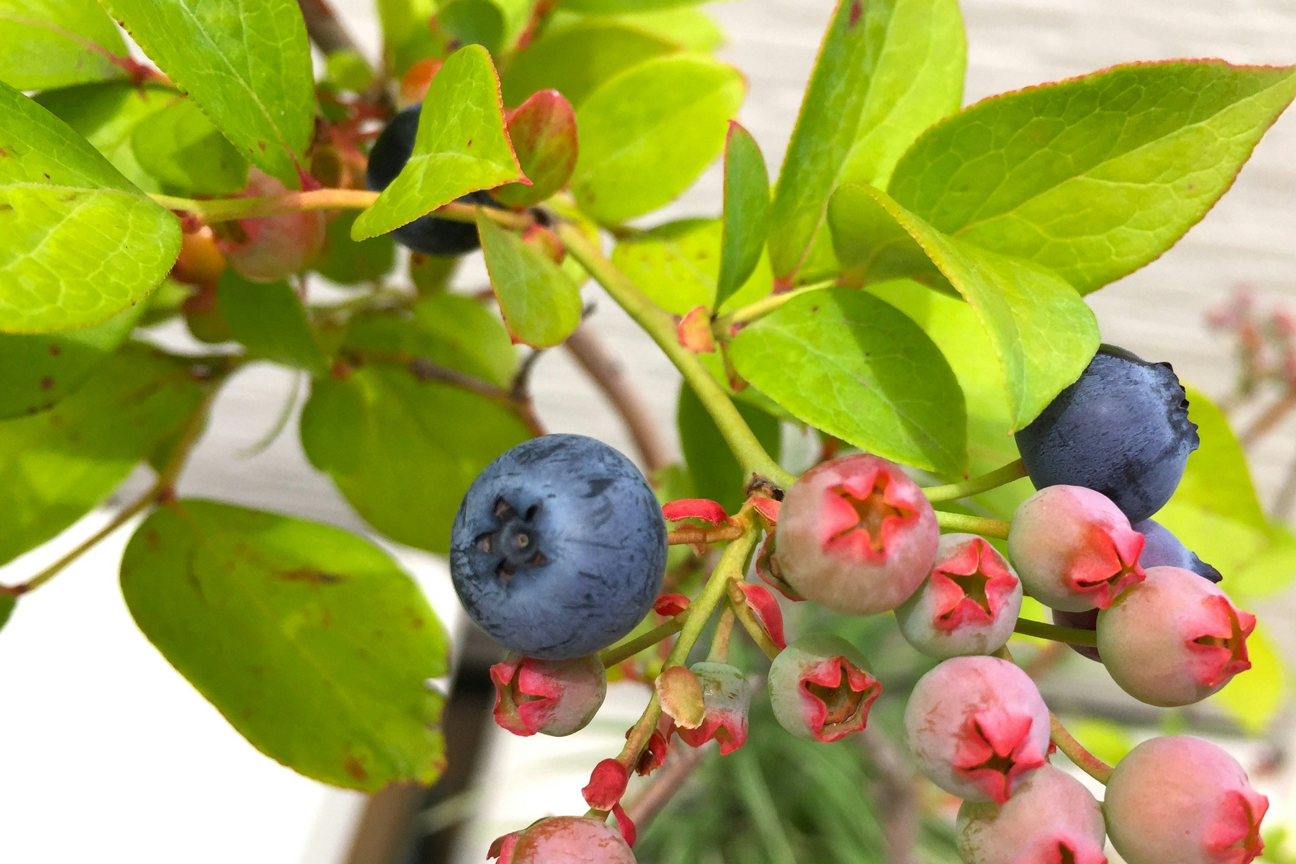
How wide does the ripe blue blueberry at (558, 548) measure? Report lengths in inches.
about 0.6 inches
Please determine how far apart the green stem at (676, 355) and the pink berry with red calyx at (1183, 812) are. Report lengths in inches.
about 1.9 inches
